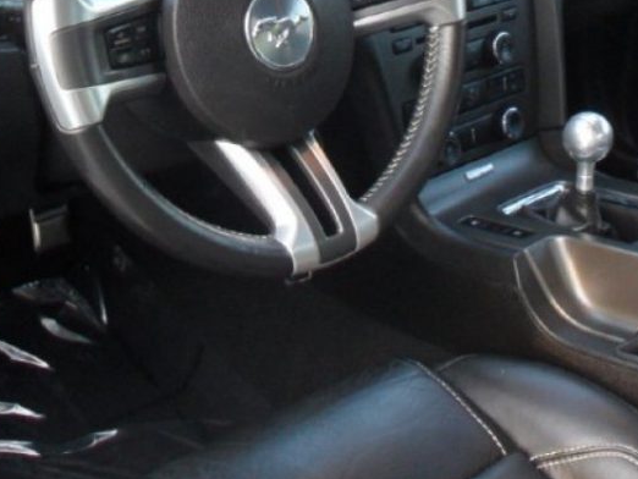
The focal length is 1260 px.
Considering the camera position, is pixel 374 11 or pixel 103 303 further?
pixel 103 303

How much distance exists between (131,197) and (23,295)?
1.07 meters

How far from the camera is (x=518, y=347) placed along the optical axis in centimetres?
171

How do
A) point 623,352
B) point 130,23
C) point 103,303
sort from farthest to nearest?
point 103,303 > point 623,352 > point 130,23

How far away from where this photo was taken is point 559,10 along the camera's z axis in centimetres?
208

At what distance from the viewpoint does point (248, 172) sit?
1.33m

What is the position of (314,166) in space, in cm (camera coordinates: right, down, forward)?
(0, -8, 139)

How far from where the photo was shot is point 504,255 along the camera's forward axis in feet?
5.73

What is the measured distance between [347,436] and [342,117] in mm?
605

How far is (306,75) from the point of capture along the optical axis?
4.37ft

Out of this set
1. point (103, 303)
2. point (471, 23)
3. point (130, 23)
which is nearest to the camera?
point (130, 23)

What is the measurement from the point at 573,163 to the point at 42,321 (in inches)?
38.4

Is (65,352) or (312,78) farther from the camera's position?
(65,352)

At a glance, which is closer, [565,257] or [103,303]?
[565,257]

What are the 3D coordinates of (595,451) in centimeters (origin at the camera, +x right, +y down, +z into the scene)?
(31, 24, 144)

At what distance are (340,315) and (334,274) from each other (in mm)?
76

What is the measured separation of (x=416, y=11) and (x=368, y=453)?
515 mm

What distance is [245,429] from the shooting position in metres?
1.52

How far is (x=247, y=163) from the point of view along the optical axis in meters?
1.33

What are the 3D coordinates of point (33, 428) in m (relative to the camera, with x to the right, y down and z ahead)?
(-0.48, 0.31, 2.12)

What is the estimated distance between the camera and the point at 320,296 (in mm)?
2104

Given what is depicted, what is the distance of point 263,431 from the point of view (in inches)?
58.6

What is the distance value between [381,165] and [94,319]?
27.1 inches
